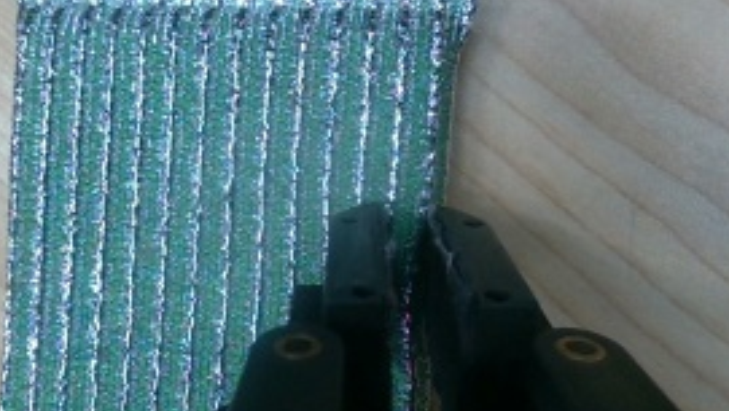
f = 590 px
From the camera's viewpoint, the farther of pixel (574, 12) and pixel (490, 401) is pixel (574, 12).
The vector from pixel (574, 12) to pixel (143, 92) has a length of 8.5 cm.
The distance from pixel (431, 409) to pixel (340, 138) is 5.0 cm.
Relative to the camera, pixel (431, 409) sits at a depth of 10.0 cm.
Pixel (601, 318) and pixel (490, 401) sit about 5.0 cm from each other.
